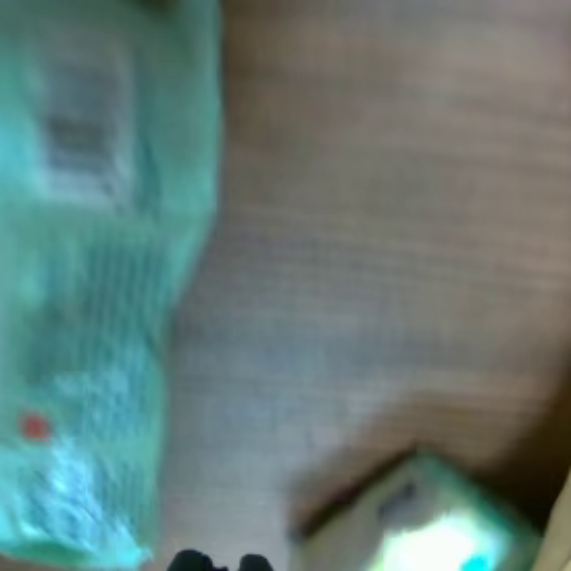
Sanity check: how long is the white barcode label near (x=84, y=86) really? (Unit: centimetres) Return JSON.
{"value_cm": 2.7}

Does the white barcode label near (x=84, y=86) measure wider than 3.5 centimeters across? Return JSON.
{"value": false}

How far is the white barcode label near (x=84, y=86) from where the picture was taken? (Unit: centimetres) Return JSON.
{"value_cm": 11.2}

